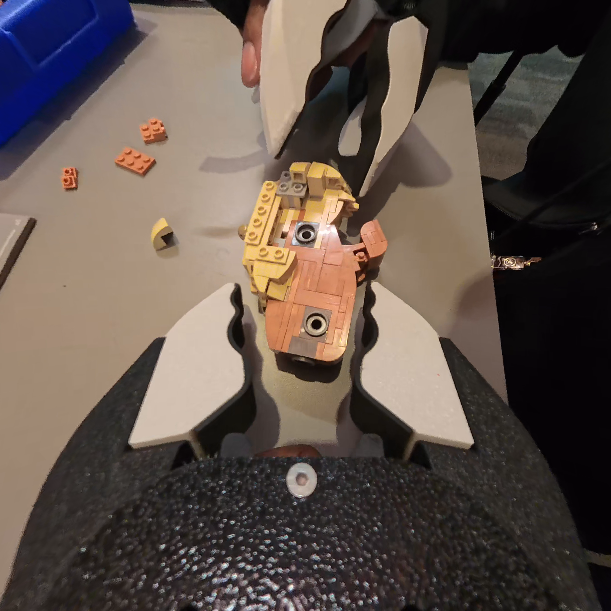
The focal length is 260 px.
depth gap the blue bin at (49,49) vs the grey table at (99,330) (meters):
0.032
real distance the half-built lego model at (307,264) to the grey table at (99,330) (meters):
0.128
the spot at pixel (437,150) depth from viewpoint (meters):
0.216
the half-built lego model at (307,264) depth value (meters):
0.133
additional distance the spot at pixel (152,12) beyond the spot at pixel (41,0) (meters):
0.086
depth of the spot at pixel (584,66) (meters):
0.196
